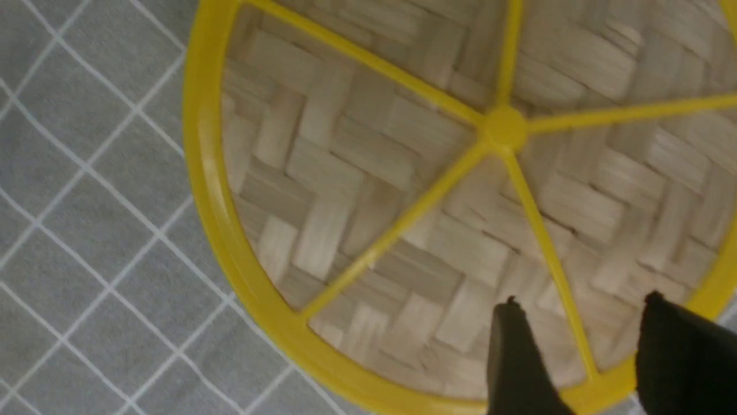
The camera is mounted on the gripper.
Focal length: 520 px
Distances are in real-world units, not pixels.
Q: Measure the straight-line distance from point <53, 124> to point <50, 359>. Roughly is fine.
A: 122 millimetres
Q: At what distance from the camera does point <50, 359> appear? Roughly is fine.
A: 272 millimetres
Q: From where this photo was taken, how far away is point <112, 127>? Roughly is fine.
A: 250 millimetres
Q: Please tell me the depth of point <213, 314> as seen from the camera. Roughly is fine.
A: 279 millimetres
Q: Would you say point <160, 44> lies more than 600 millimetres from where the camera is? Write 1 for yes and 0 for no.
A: 0
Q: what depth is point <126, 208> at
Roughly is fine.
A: 258 millimetres
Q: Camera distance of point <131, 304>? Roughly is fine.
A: 269 millimetres
